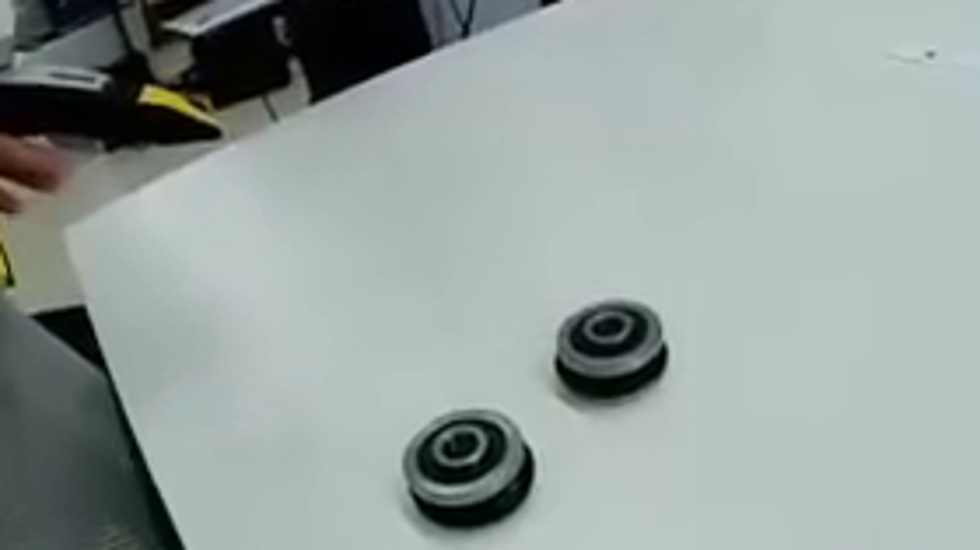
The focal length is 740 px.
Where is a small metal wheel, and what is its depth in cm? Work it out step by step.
Position in the image: (470, 464)
Opposite edges: (415, 495), (524, 440)
Size in the image = √((524 − 415)² + (495 − 440)²) = 122 px
Real size ≈ 4.1 cm
Depth = focal length × real size ÷ size in the image = 740 × 4.1 ÷ 122 = 24.9 cm
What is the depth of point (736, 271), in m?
0.314
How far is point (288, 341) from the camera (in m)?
0.370
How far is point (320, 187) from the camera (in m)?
0.538
